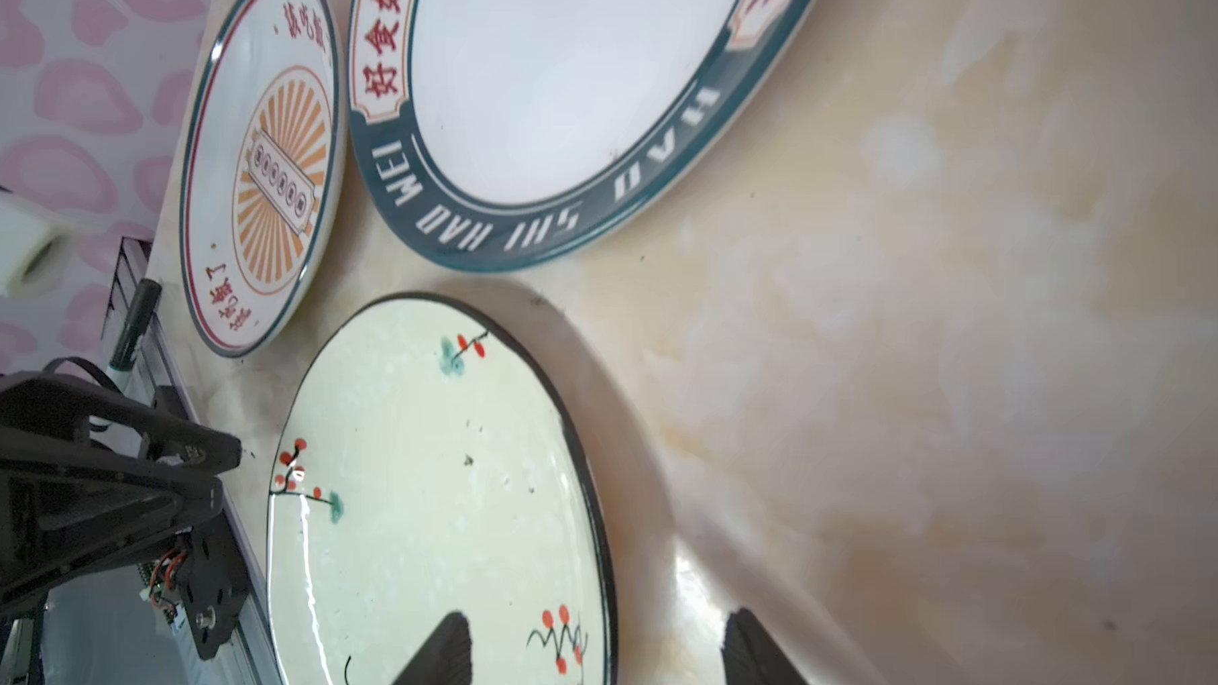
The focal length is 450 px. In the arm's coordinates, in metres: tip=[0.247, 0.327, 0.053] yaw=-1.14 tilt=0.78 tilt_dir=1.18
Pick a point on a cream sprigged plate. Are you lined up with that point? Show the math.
Cream sprigged plate: at (432, 494)
Where the gripper would land if lowered vertically: (671, 576)
Gap right in the image ≈ -0.095 m
Gap up in the image ≈ 0.015 m
Image right, in the arm's axes = (cos(yaw), sin(yaw)) = (cos(-1.14), sin(-1.14)) = (0.418, -0.909)
Image up, in the arm's axes = (-sin(yaw), cos(yaw)) = (0.909, 0.418)
Move = gap right × image right + gap up × image up = -0.095 × (0.418, -0.909) + 0.015 × (0.909, 0.418) = (-0.026, 0.093) m
Target = tip + move = (0.247, 0.327) + (-0.026, 0.093) = (0.221, 0.420) m
Distance to move = √((-0.026)² + 0.093²) = 0.097 m
Lined up (within 0.02 m)? 0.097 ≥ 0.02, so no
